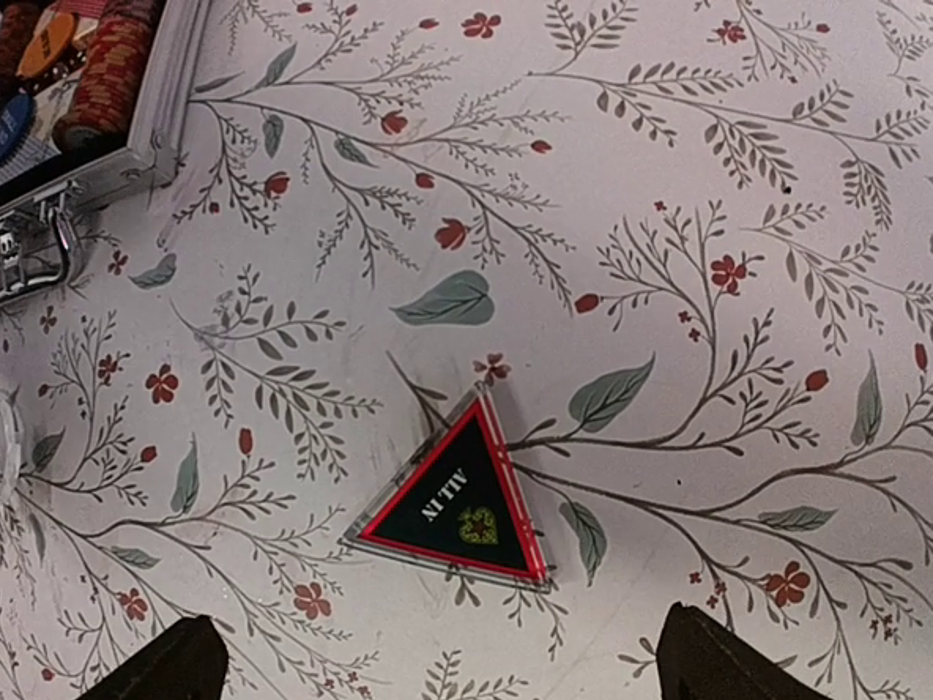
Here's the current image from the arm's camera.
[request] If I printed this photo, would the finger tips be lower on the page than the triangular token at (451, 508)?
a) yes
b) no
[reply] a
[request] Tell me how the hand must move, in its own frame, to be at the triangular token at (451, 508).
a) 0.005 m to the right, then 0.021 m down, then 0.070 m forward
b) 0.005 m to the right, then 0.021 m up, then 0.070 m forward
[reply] a
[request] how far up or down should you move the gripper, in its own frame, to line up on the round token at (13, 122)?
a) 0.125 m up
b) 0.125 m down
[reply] a
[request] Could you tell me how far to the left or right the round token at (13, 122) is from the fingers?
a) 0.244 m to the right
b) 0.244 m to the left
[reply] b
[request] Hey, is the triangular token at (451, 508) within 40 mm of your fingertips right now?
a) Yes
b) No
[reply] b
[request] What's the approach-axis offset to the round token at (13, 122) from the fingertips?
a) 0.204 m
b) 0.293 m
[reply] a
